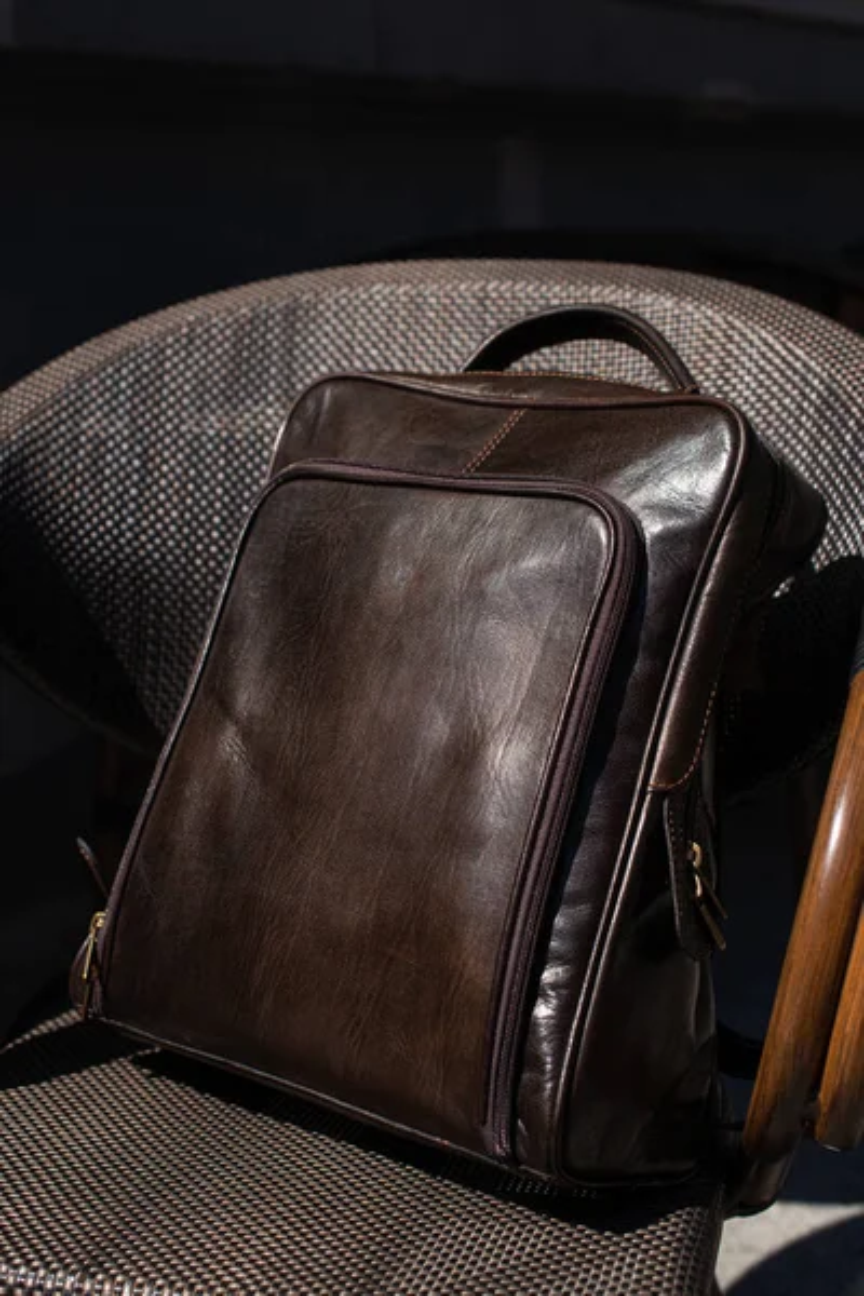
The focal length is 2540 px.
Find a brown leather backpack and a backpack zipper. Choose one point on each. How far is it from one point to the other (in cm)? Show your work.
Brown leather backpack: at (463, 761), depth ≈ 126.8 cm
Backpack zipper: at (556, 828), depth ≈ 123.3 cm
Difference in the image plane ≈ 5.4 cm
Depth difference = 126.8 − 123.3 = 3.5 cm
Total distance = √(difference in the image plane² + depth difference²) = √(5.4² + 3.5²) = 6.4 cm
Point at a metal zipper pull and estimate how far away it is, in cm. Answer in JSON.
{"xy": [707, 897], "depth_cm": 124.2}
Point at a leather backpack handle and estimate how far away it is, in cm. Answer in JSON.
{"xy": [582, 331], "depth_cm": 145.4}
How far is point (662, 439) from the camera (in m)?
1.288
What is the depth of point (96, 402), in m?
1.601
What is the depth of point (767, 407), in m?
1.485
